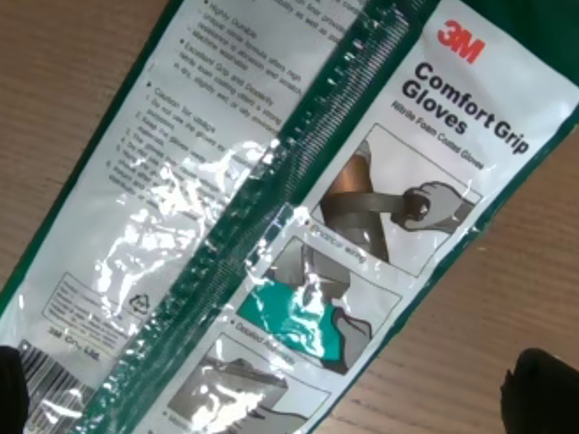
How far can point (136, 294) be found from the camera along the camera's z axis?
0.227 meters

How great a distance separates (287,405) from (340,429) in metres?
0.034

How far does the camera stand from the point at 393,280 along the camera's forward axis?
21.7cm

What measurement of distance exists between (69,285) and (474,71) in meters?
0.171

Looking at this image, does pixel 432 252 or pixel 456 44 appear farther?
pixel 432 252

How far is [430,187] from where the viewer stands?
20.9cm

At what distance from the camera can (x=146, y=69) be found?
0.645ft

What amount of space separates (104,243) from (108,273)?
0.041 feet

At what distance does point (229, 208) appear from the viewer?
0.212m

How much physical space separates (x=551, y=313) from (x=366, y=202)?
8.8 cm

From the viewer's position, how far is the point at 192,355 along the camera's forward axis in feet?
0.751

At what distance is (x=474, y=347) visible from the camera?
237 mm

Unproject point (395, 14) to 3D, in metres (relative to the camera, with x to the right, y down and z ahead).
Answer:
(0.035, -0.068, 0.188)

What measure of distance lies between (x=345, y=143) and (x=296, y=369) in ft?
0.296

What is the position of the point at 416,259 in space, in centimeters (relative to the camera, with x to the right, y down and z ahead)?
(4.7, 1.5, 21.6)

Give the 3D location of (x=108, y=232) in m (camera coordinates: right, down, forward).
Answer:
(-0.070, 0.006, 0.217)

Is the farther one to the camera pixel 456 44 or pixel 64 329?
pixel 64 329

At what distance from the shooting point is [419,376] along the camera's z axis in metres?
0.241

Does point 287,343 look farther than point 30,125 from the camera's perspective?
Yes

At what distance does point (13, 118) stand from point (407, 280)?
0.158m

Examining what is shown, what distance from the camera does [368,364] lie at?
237 mm
